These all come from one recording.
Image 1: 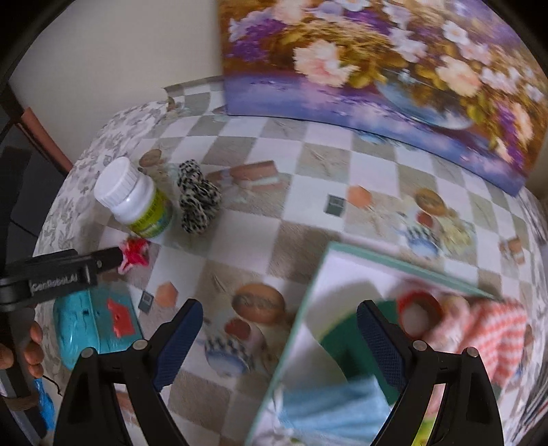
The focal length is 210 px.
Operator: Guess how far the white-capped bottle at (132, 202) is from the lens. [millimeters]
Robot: It's 164 millimeters away.
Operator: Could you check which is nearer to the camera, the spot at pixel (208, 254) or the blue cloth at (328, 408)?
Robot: The blue cloth at (328, 408) is nearer the lens.
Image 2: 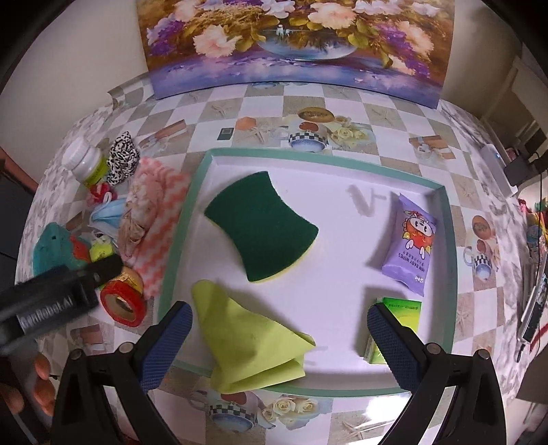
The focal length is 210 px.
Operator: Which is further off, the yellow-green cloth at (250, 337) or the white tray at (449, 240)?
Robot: The white tray is more distant.
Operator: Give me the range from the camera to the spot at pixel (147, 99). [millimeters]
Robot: Roughly 329 millimeters from the viewpoint.
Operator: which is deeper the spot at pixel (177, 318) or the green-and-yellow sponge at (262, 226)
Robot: The green-and-yellow sponge at (262, 226) is further.
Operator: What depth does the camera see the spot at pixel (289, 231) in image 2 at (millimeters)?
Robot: The depth is 183 millimeters.
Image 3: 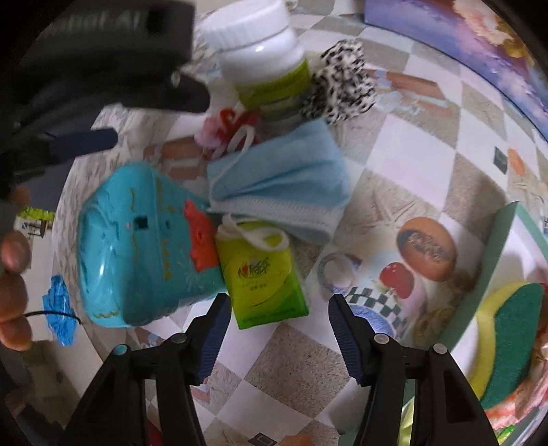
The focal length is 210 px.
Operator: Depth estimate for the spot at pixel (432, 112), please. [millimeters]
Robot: 121 millimeters.
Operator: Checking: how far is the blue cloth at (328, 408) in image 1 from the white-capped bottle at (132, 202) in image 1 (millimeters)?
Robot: About 240 millimeters.
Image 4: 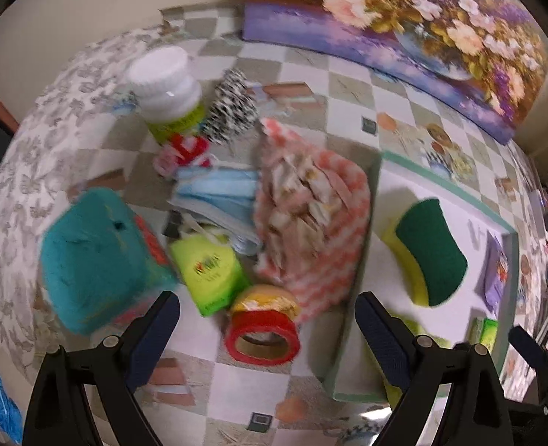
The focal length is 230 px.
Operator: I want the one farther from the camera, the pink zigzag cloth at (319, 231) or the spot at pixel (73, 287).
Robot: That would be the pink zigzag cloth at (319, 231).
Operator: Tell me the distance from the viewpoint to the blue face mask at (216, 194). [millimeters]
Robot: I'd estimate 185 millimeters.
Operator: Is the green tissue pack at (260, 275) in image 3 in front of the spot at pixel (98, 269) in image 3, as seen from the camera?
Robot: No.
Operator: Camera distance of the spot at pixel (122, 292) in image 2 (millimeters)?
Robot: Maybe 167 millimeters.
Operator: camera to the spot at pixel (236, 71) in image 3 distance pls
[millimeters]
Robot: It's about 94 millimeters away.
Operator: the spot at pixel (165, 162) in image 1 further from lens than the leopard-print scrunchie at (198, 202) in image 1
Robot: Yes.
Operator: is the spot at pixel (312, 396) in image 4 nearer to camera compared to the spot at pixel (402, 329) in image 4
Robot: No.
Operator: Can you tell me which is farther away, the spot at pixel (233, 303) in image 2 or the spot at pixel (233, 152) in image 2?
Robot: That's the spot at pixel (233, 152) in image 2.
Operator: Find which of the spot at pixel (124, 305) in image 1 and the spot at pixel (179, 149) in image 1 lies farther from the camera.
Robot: Probably the spot at pixel (179, 149) in image 1.
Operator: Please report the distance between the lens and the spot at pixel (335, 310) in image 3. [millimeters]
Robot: The depth is 100 millimeters.
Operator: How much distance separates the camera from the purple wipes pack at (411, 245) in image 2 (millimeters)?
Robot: The purple wipes pack at (411, 245) in image 2 sits about 184 millimeters away.
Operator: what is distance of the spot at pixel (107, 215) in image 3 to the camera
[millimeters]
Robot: I'd estimate 75 millimeters.
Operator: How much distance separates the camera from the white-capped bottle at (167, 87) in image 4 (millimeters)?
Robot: The white-capped bottle at (167, 87) in image 4 sits about 132 millimeters away.
